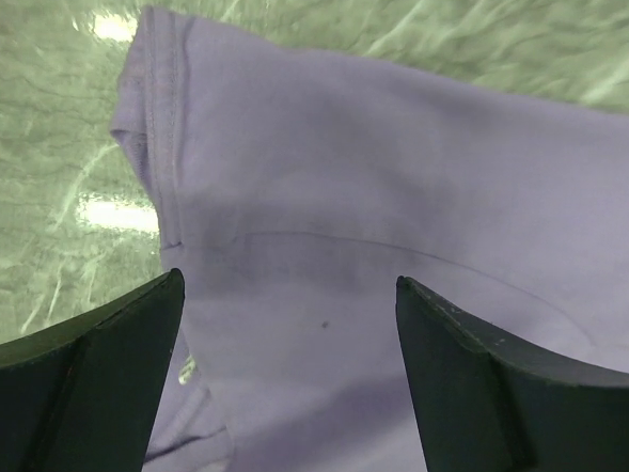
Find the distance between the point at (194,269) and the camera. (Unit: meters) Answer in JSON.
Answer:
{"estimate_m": 0.192}
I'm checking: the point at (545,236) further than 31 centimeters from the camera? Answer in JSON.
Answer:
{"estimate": false}
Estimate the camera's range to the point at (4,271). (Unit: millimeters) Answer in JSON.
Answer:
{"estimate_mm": 182}
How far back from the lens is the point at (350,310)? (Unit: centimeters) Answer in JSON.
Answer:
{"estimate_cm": 20.9}
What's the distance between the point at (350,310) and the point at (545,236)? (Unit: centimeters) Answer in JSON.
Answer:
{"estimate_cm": 10.3}
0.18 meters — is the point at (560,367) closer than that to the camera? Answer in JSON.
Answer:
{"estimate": true}
